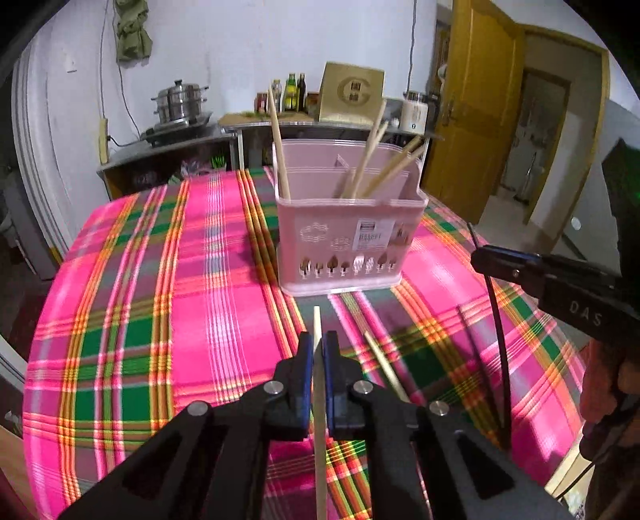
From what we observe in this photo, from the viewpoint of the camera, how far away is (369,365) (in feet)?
0.68

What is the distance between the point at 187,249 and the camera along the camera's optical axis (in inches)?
11.97

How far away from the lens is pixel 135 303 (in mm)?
230

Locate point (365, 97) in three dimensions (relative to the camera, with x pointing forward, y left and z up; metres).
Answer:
(0.909, -0.229, 0.822)

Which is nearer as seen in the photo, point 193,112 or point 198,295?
point 198,295

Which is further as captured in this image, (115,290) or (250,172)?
(250,172)

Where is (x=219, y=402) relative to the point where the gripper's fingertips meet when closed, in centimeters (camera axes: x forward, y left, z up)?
(4.1, 7.9, -7.0)

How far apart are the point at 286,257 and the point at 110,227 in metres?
0.39

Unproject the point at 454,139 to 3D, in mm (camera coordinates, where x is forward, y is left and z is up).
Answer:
(1196, -868, 850)

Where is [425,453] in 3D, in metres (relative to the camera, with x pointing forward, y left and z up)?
(0.055, -0.033, -0.054)

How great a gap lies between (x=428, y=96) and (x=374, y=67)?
483 millimetres

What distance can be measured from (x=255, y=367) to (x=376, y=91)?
47.63 inches

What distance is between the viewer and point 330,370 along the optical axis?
89 mm

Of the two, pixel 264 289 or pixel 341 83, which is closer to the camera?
pixel 264 289

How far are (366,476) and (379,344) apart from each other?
124 mm

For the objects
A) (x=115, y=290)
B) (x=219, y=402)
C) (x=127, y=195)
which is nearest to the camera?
(x=219, y=402)

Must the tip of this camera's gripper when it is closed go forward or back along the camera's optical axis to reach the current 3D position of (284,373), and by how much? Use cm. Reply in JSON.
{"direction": "back", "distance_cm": 4.3}

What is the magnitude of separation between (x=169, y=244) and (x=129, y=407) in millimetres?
233

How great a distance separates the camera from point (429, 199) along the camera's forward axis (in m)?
0.47

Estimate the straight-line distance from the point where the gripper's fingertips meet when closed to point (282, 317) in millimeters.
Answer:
113

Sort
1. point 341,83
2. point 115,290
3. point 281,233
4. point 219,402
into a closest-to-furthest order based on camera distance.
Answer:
1. point 219,402
2. point 281,233
3. point 115,290
4. point 341,83

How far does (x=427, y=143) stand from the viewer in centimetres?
112.1

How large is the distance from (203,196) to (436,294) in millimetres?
425

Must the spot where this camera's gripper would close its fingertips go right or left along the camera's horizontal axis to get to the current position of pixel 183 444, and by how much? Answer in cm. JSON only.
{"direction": "left", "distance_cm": 3.6}

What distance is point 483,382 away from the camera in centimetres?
18.9

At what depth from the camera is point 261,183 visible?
463mm

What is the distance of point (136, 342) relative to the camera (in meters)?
0.20
